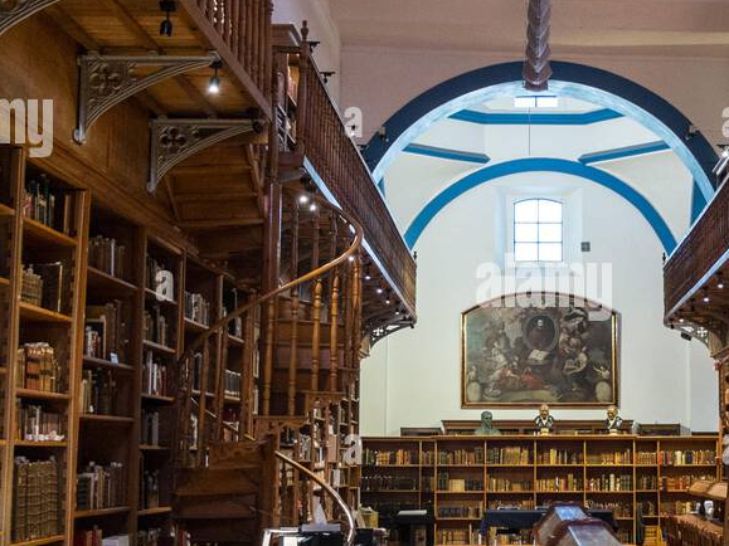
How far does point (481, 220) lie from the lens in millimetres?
21964

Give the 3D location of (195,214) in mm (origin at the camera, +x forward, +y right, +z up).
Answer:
(8501, -1210, 419)

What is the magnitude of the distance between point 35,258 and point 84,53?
1.16 m

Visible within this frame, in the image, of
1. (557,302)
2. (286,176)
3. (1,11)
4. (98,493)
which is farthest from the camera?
(557,302)

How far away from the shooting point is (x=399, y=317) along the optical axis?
61.0ft

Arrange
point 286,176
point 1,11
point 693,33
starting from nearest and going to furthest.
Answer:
1. point 1,11
2. point 286,176
3. point 693,33

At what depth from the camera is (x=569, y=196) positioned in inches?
857

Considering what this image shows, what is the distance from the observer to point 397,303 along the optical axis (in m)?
16.9

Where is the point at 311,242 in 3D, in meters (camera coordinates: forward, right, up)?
(11.94, -0.53, 0.32)

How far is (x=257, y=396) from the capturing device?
32.4ft

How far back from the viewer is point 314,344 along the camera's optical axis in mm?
8282

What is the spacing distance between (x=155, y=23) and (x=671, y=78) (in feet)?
37.6

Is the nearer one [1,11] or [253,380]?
[1,11]

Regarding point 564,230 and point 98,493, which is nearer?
point 98,493

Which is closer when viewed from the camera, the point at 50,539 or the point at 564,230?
the point at 50,539

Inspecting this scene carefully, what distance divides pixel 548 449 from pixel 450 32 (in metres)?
6.81

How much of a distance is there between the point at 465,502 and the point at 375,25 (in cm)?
756

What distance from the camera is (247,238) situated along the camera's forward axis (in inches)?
351

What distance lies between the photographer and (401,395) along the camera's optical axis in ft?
69.7

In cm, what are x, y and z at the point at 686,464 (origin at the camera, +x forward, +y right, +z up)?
(1700, 512, -306)

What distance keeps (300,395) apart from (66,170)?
131 inches

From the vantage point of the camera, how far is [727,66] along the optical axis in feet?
51.3

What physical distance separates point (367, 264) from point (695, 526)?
504 cm
